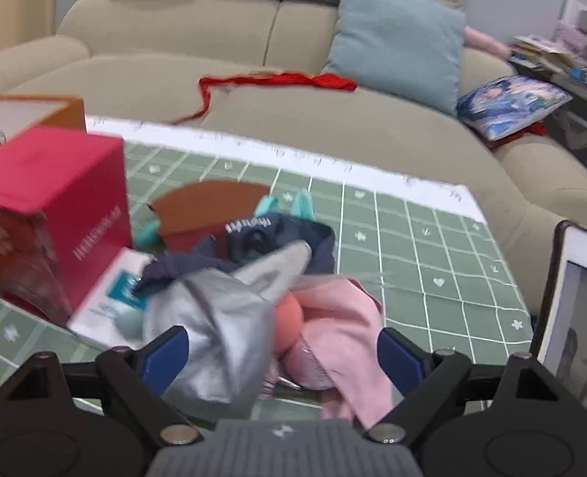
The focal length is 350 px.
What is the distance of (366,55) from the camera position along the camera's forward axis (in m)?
0.941

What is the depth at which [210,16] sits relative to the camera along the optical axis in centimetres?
105.6

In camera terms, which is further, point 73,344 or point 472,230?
point 472,230

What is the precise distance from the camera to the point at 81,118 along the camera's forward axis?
0.338 m

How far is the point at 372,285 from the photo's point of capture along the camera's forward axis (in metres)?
0.336

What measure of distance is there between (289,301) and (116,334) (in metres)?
0.128

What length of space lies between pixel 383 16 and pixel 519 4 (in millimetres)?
695

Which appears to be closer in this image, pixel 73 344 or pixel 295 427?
pixel 295 427

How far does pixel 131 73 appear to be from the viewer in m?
0.828

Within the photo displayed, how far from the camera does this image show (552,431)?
0.163 ft

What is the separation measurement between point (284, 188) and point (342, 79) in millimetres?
578

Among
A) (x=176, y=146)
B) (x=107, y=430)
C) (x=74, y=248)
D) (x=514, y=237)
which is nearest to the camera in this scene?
(x=107, y=430)

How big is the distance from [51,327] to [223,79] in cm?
71.4

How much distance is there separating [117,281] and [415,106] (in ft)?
2.979

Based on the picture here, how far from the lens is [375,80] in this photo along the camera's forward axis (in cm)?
95.1

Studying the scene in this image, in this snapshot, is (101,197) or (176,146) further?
(176,146)

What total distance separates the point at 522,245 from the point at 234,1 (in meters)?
1.179

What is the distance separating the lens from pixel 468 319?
12.55 inches

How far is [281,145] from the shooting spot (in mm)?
585

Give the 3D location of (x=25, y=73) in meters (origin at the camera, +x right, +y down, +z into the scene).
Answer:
(-0.858, -0.542, 0.803)

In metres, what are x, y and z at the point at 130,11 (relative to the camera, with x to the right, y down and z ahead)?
(-0.620, -0.886, 1.052)

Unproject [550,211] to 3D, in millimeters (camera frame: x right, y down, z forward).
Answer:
(580, -65, 642)

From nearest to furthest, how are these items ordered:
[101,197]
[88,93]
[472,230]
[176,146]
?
[101,197] < [472,230] < [176,146] < [88,93]
